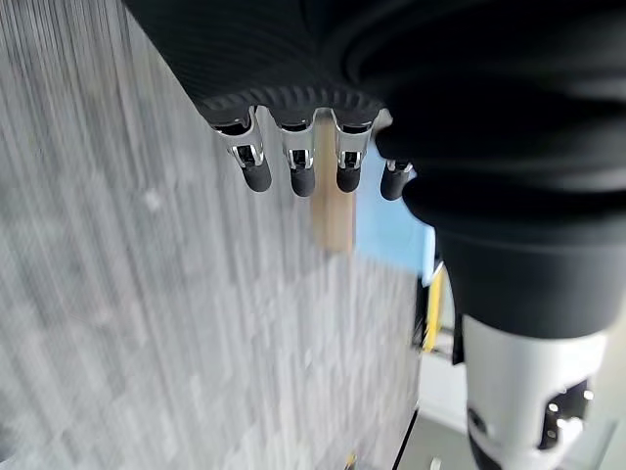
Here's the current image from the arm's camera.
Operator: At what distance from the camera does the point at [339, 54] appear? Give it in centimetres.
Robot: Roughly 6.5 cm
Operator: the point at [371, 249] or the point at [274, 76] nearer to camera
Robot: The point at [274, 76]
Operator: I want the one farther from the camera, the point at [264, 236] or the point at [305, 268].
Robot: The point at [305, 268]
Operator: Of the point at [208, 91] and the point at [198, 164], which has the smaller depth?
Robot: The point at [208, 91]
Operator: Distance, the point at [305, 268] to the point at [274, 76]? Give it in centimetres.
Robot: Roughly 96.1 cm
